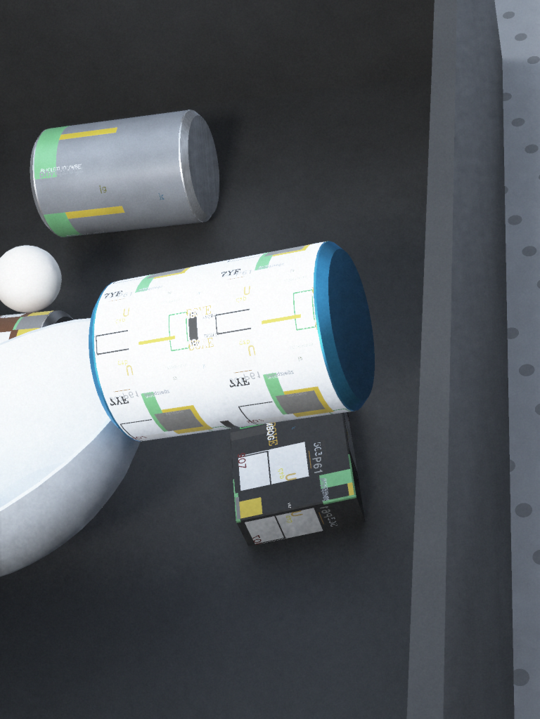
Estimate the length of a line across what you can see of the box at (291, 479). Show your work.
Physical size ≈ 6.6 cm
Endpoints: (234, 488), (356, 469)
Apparent size = √((356 - 234)² + (488 - 469)²) = 123 px
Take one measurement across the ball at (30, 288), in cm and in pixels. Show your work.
Physical size ≈ 3.8 cm
Endpoints: (30, 246), (30, 312)
Apparent size = 312 - 246 = 66 px
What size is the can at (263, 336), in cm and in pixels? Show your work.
Physical size ≈ 12.6 cm
Endpoints: (90, 361), (371, 321)
Apparent size = √((371 - 90)² + (361 - 321)²) = 284 px
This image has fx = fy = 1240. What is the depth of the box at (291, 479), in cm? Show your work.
Depth = focal length · physical size / apparent size = 1240 · 6.6 / 123 = 66.5 cm
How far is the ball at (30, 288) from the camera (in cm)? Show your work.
Depth = focal length · physical size / apparent size = 1240 · 3.8 / 66 = 71.4 cm
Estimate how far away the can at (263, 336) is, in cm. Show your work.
Depth = focal length · physical size / apparent size = 1240 · 12.6 / 284 = 55.0 cm
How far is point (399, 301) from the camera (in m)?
0.750
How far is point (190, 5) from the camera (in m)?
0.857
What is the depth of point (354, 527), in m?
0.656
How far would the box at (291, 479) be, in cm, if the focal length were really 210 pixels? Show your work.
Depth = focal length · physical size / apparent size = 210 · 6.6 / 123 = 11.3 cm
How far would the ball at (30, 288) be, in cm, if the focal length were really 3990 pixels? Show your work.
Depth = focal length · physical size / apparent size = 3990 · 3.8 / 66 = 229.7 cm
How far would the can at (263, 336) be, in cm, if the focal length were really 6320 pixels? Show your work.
Depth = focal length · physical size / apparent size = 6320 · 12.6 / 284 = 280.4 cm
